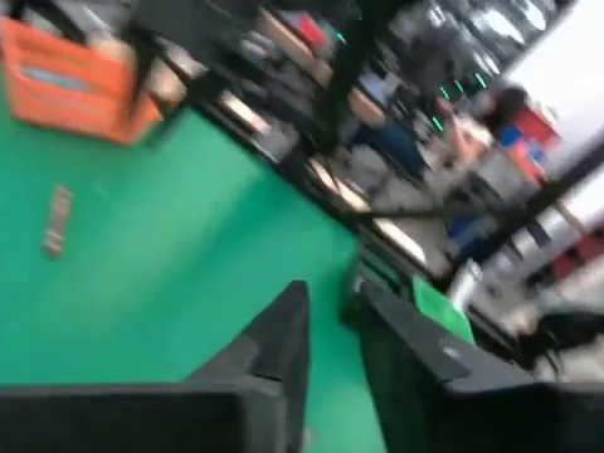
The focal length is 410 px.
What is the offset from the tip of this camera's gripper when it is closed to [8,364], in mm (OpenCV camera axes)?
(-201, 71, 151)

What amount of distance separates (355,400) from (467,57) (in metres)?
3.375

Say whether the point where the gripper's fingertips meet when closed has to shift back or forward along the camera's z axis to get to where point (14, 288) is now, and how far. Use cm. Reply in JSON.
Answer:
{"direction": "forward", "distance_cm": 18.9}

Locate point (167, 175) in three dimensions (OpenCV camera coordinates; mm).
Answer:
(-176, -67, 532)

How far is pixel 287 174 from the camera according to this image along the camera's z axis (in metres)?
0.748

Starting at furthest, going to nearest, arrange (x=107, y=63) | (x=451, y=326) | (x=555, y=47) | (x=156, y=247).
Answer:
(x=555, y=47), (x=451, y=326), (x=107, y=63), (x=156, y=247)

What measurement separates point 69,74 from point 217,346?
0.388 metres

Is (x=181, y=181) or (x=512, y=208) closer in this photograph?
(x=181, y=181)

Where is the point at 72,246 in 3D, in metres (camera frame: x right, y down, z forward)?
(-0.205, 0.017, 0.358)

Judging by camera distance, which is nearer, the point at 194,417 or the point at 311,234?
the point at 194,417

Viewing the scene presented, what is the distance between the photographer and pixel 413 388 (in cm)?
6.7

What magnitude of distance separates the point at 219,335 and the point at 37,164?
9.77 inches

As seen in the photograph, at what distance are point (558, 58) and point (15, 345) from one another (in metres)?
3.872

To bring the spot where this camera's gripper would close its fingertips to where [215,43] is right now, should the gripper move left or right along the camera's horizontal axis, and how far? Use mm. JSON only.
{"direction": "left", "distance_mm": 73}

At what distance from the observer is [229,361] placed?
6.5cm

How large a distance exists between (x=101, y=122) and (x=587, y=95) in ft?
12.327

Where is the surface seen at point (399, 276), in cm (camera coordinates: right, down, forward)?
(16.2, 8.3, 68.1)

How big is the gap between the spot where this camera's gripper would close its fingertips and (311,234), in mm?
567

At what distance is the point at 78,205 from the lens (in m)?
0.395

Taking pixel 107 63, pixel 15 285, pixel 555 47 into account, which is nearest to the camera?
pixel 15 285

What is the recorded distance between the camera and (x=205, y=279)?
44.0 cm

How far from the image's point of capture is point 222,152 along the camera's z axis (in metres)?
0.676

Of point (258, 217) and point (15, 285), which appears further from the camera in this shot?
point (258, 217)

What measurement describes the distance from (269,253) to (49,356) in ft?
1.024

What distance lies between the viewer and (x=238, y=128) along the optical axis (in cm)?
74.0

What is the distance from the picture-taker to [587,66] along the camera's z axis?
3116mm

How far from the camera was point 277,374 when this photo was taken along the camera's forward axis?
60 mm
